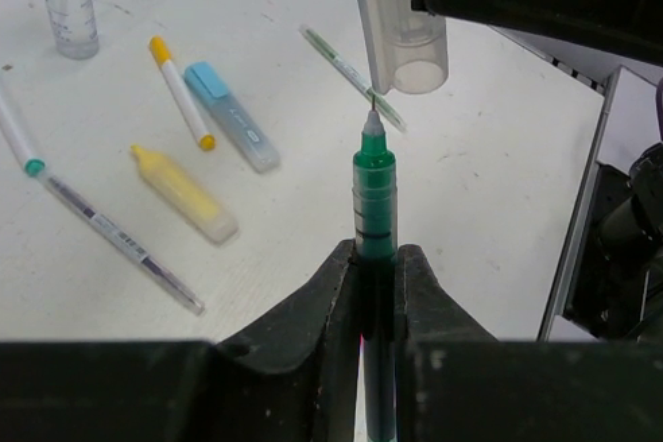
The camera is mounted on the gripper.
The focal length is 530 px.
Relative to the camera, the yellow highlighter at (161, 171) sits at a depth of 398 mm.
The real-world width of the yellow highlighter at (161, 171) is close to 25 mm.
The maximum extent of the yellow highlighter at (161, 171) is roughly 104 mm.
Along the camera's viewing axis, the thin green pen at (310, 35) is 543 mm out.
